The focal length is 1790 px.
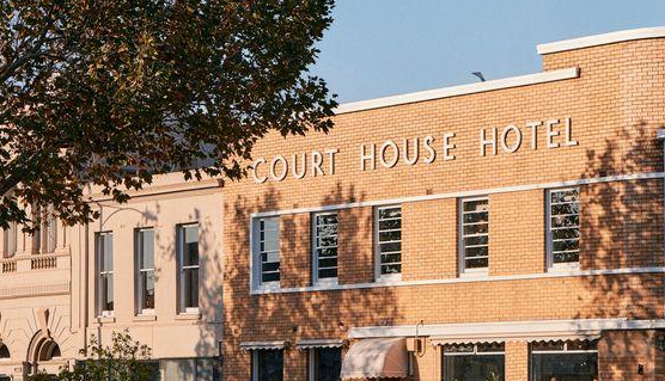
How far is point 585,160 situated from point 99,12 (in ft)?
37.7

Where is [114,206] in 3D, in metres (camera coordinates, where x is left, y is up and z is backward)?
(5.89, -0.42, -48.65)

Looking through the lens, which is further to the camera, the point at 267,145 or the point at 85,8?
the point at 267,145

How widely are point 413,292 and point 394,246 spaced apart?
4.25 ft

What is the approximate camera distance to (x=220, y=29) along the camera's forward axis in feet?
105

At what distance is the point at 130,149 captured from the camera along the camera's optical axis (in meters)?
32.4

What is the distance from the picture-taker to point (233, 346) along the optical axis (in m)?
45.1

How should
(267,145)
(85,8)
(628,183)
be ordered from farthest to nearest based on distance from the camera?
(267,145) → (628,183) → (85,8)

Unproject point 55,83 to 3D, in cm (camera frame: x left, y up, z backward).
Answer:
(481, 187, -3139)

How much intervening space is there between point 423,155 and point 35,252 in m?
15.6

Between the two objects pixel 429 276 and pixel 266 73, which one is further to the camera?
pixel 429 276

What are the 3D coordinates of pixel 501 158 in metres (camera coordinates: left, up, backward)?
(-3.70, 0.71, -39.01)

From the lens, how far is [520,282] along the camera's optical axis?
126 feet

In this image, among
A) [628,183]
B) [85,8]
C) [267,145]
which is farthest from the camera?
[267,145]

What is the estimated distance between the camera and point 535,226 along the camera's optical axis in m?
38.2

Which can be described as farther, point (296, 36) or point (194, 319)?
point (194, 319)

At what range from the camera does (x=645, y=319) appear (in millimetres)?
36111

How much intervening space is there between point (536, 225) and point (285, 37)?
854 centimetres

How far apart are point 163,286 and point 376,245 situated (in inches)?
308

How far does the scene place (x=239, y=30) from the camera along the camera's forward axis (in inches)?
1272

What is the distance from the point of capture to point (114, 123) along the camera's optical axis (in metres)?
31.3

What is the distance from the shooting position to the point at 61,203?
3592 cm

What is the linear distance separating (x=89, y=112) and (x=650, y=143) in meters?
11.9
